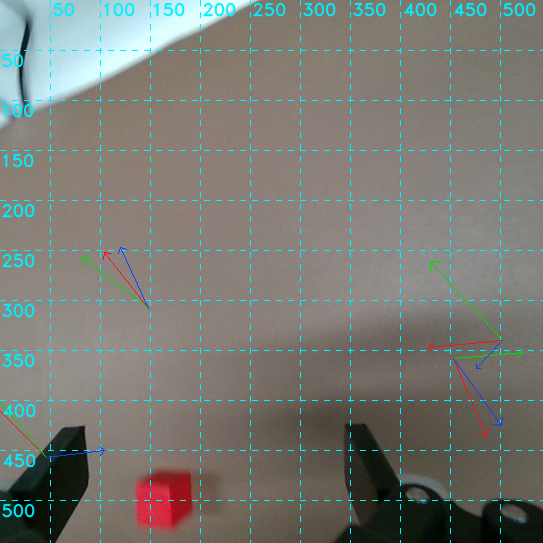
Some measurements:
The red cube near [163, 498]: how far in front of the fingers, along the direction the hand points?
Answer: 0.181 m
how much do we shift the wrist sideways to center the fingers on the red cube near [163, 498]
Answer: 0.055 m left
